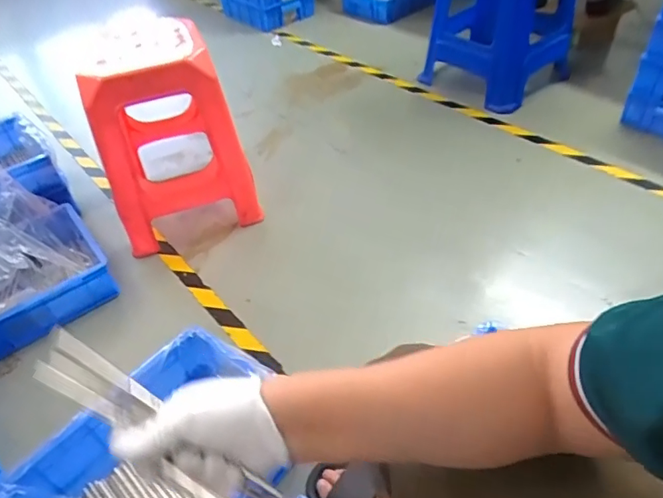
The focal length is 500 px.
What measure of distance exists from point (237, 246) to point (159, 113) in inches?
20.48

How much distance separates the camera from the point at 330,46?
252.8cm

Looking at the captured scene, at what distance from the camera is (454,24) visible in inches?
69.63

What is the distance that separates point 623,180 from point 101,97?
1299mm

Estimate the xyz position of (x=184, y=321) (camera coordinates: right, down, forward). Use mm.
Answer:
(-357, 176, 1191)

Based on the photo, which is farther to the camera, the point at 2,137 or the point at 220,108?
the point at 2,137

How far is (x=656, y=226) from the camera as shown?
125.5cm

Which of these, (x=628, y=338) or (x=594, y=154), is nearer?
(x=628, y=338)

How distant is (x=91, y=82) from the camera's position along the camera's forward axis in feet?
3.50

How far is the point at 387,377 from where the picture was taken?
1.189 feet

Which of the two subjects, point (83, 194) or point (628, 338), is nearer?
point (628, 338)

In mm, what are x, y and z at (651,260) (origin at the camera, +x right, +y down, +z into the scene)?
(815, 30, 1281)

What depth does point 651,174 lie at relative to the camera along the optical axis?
128.2 cm

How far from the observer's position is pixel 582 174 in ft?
4.42

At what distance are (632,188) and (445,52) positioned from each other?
2.740 feet

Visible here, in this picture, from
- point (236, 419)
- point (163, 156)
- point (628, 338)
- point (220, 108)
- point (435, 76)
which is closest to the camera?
point (628, 338)

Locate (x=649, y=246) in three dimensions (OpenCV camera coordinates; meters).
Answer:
(0.804, -0.007, 1.271)

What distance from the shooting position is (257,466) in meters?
0.36

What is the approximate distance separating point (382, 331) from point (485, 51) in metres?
1.08

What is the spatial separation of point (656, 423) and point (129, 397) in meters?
0.34

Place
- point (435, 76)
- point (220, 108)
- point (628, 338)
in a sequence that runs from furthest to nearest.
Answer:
point (435, 76) > point (220, 108) > point (628, 338)

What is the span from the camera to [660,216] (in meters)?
1.26

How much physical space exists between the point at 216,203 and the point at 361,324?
51.4cm
